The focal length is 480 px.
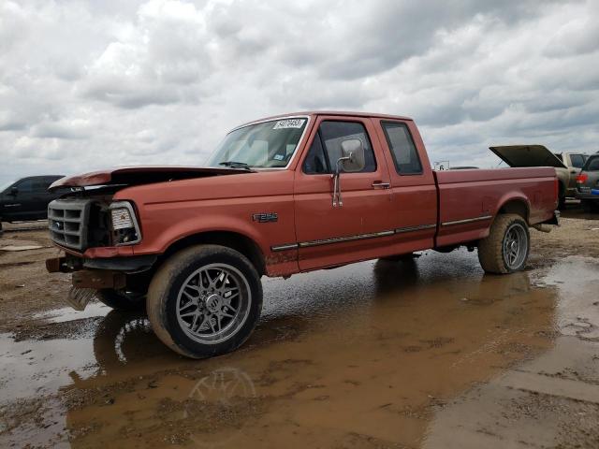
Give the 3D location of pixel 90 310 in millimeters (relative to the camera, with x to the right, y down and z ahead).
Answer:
(-2368, 970, 5398)

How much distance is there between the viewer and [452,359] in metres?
3.46

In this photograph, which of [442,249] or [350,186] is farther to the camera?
[442,249]

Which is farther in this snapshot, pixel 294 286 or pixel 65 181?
pixel 294 286

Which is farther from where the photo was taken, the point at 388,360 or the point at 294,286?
the point at 294,286

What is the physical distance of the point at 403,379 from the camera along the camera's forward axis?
10.4ft

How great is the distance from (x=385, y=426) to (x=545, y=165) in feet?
41.7

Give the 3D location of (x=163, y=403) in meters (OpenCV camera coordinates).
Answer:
(-0.84, 1.11, 2.95)

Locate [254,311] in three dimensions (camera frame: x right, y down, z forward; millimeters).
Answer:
(-369, 711, 3875)

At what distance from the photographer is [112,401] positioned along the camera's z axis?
3.01m

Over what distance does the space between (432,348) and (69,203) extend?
3.09 meters

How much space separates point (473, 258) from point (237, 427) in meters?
5.99

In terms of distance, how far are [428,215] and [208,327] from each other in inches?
110

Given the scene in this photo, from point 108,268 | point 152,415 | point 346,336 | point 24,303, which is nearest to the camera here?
point 152,415

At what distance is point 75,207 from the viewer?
366 centimetres

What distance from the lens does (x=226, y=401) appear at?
2.92 m

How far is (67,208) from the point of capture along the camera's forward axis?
3.80 metres

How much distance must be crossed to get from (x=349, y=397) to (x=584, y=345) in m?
2.01

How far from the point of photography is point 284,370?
3393 mm

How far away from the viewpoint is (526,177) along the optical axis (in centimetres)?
651

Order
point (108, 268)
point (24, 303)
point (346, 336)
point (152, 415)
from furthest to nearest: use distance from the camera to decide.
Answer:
point (24, 303), point (346, 336), point (108, 268), point (152, 415)

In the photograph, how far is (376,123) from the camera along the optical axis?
5.05 metres

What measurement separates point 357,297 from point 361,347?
169 centimetres
